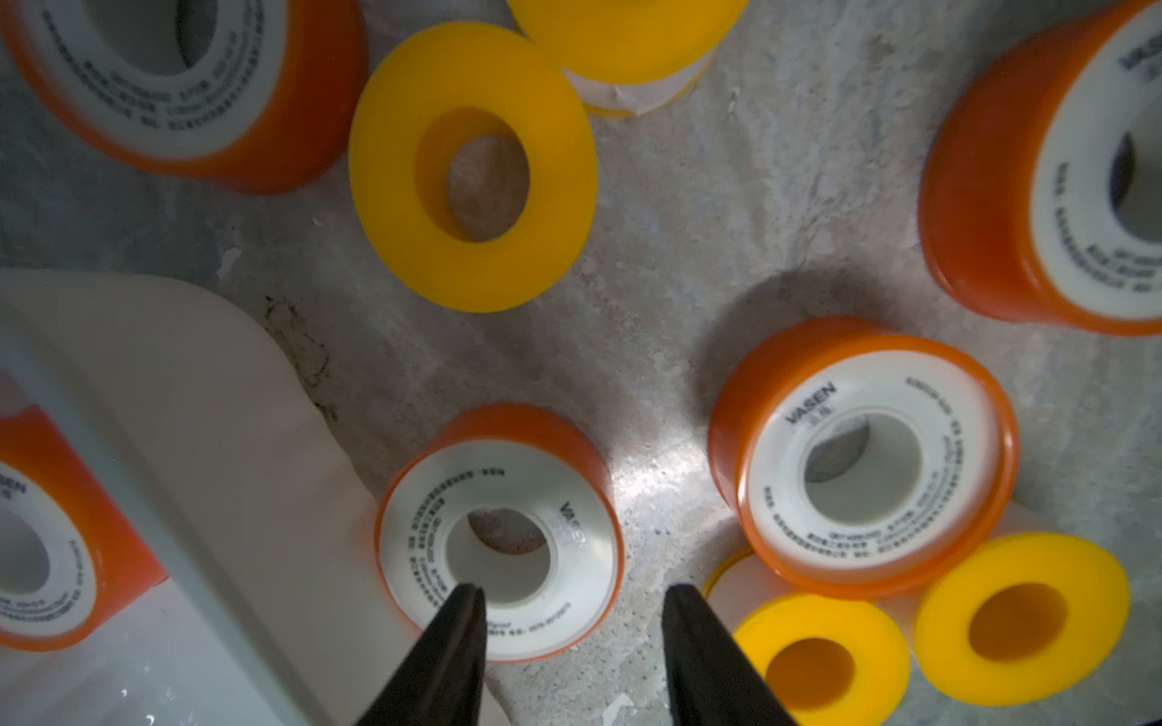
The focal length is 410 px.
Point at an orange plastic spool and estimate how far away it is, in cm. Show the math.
Pixel: (857, 530)
Endpoints: (817, 593), (900, 335)
Size in pixels = √((900 - 817)² + (593 - 335)²) = 271 px
Actual size ≈ 7.1 cm
Distance from the camera = focal length · actual size / size in pixels = 410 · 7.1 / 271 = 10.7 cm
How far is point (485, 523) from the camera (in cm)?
14.7
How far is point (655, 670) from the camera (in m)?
0.158
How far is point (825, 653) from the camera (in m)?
0.132
